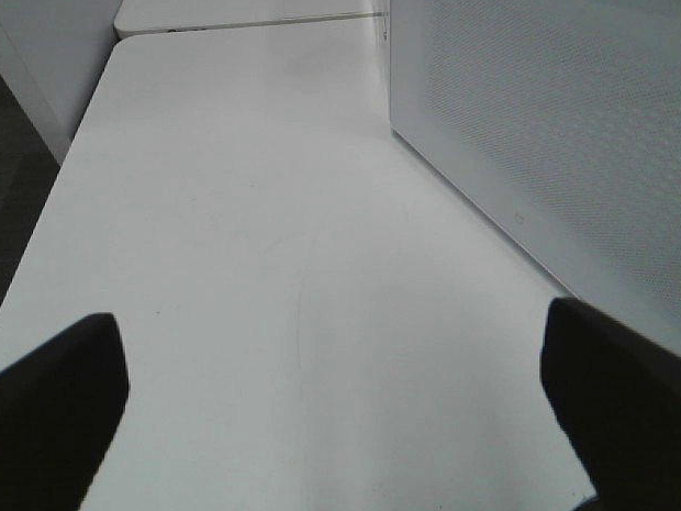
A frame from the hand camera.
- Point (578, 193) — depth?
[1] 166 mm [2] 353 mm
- [2] 353 mm
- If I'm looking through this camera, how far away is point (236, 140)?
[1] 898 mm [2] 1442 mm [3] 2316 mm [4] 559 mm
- [4] 559 mm
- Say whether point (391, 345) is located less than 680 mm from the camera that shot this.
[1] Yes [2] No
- [1] Yes
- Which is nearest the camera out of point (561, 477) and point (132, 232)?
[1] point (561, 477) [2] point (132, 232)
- [1] point (561, 477)
